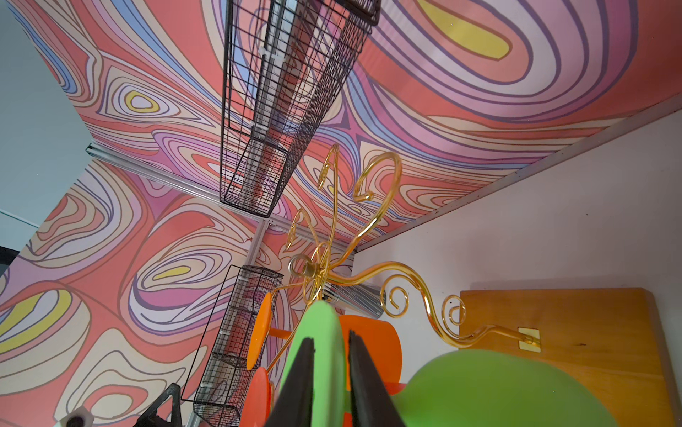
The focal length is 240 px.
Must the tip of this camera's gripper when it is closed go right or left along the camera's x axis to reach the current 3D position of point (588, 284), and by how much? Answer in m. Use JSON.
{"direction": "right", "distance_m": 0.317}

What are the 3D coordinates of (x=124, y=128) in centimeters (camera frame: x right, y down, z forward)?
(-56.4, -22.1, 66.4)

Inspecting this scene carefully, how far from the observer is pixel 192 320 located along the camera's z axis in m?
0.72

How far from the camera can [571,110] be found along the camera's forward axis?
0.34 meters

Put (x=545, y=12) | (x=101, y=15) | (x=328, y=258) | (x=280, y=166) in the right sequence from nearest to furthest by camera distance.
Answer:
(x=328, y=258)
(x=545, y=12)
(x=101, y=15)
(x=280, y=166)

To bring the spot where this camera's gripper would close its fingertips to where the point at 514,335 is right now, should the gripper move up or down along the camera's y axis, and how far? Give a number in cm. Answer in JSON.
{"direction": "down", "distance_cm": 9.7}

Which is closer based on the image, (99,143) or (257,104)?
(257,104)

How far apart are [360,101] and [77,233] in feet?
2.82

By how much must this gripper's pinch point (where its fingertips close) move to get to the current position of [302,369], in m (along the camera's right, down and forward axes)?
(-0.006, -0.005, -0.021)

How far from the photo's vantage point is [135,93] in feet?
1.78

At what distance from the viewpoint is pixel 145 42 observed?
1.417 feet

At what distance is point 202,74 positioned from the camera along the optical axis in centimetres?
46.0

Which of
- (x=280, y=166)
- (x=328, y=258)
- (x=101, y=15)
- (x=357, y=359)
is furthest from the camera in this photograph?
(x=280, y=166)

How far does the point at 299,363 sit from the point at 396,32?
1.235 ft

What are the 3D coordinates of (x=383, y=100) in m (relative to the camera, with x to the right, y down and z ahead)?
(0.096, -0.180, 0.405)

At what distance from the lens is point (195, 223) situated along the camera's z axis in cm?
81.4

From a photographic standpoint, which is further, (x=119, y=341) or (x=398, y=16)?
(x=119, y=341)

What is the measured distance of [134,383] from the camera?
25.00 inches

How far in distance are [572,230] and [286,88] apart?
18.67 inches

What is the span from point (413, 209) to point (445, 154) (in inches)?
8.06

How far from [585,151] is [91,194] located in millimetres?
1168

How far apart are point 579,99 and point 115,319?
42.26 inches

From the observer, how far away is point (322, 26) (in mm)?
332

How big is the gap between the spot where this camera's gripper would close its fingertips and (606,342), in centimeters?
33.5

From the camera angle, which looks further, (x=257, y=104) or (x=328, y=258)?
(x=257, y=104)

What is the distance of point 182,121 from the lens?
588 millimetres

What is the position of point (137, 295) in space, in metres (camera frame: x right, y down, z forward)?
(-0.551, 0.225, 0.695)
